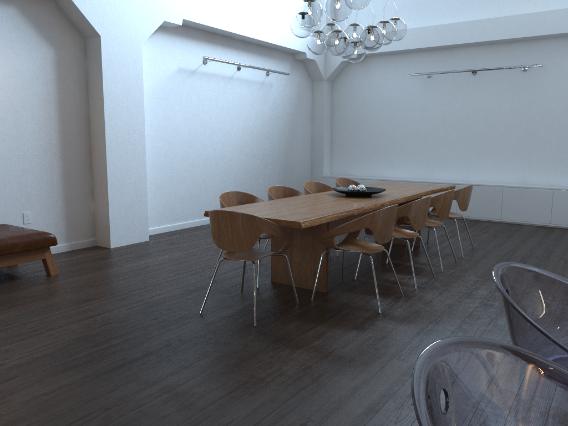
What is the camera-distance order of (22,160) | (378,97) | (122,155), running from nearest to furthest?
(22,160)
(122,155)
(378,97)

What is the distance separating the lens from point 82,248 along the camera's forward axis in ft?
20.0

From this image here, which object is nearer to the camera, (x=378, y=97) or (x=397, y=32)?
(x=397, y=32)

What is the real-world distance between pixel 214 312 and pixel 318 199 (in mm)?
1709

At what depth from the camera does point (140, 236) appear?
6487 mm

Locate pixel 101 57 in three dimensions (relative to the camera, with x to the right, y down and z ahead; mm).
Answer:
(-2147, -1827, 5796)

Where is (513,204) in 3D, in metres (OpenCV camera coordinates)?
(3.77, -0.14, 8.07)

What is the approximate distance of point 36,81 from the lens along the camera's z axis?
550 centimetres

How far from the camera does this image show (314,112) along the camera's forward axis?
1021 centimetres

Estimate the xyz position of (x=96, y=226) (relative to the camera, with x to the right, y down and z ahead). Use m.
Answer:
(-2.38, 0.17, 6.25)

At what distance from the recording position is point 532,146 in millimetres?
8234

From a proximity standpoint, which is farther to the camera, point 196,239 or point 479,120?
point 479,120

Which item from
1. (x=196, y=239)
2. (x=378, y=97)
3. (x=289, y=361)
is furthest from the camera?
(x=378, y=97)

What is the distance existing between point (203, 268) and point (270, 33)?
16.1ft

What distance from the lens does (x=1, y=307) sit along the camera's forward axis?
3.96m

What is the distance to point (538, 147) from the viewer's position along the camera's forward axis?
818 cm

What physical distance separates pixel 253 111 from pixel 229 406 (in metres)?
6.76

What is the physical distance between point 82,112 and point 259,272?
9.90 ft

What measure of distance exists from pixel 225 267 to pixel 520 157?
579 centimetres

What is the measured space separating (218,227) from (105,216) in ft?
9.82

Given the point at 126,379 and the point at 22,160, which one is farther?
the point at 22,160

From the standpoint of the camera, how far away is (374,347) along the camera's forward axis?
3.23 metres

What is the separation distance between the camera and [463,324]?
3.64 m
